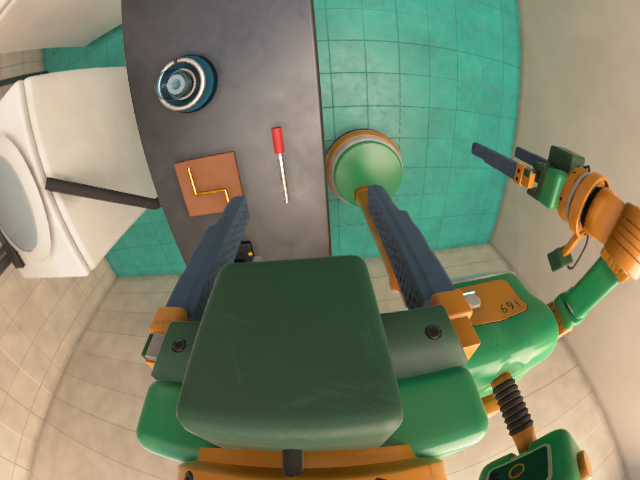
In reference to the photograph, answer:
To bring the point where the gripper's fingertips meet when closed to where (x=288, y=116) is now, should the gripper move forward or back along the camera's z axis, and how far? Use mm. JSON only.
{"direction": "forward", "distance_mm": 270}

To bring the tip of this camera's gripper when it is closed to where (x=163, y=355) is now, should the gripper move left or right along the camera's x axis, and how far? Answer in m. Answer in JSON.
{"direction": "left", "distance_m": 0.033}

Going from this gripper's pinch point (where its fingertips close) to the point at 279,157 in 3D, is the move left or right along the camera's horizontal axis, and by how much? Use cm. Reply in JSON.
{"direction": "left", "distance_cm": 6.9}

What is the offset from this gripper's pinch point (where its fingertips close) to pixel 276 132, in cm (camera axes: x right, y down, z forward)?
(-7.1, -17.2, 26.6)

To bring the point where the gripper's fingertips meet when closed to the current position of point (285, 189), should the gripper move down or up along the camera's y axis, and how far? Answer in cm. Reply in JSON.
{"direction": "up", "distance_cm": 7.7}

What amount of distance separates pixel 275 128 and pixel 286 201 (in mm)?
156

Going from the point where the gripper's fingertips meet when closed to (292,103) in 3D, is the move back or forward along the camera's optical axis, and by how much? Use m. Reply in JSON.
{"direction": "forward", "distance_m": 0.256}

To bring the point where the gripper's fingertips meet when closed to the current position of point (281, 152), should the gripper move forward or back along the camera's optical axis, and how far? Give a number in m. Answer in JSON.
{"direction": "forward", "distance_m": 0.292}

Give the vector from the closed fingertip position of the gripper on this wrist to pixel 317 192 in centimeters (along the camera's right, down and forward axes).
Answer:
(0.3, -7.5, 36.4)

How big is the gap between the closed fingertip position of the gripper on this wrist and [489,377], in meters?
0.360

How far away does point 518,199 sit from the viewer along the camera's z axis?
1339 mm

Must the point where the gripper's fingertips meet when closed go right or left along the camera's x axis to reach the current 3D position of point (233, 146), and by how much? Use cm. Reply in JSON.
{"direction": "left", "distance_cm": 16.3}

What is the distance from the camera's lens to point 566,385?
70.0 centimetres

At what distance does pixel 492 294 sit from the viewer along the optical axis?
1.196 ft

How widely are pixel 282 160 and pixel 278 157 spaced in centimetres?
1.0

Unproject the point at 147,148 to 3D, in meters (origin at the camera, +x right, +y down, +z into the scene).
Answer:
(-0.374, -0.199, 0.436)

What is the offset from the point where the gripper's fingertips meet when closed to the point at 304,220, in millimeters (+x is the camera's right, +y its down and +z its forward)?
(-26, -18, 400)

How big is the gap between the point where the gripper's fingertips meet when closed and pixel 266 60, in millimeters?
373

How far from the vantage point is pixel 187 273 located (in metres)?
0.098
